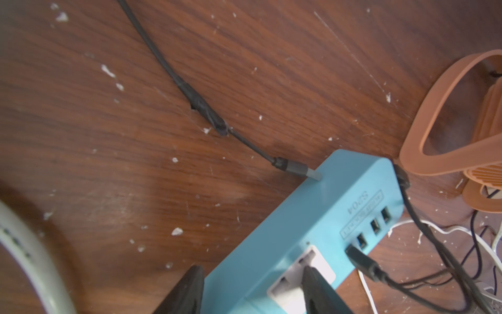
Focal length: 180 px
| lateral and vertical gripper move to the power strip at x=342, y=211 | Right: 5 cm, up: 2 cm. |
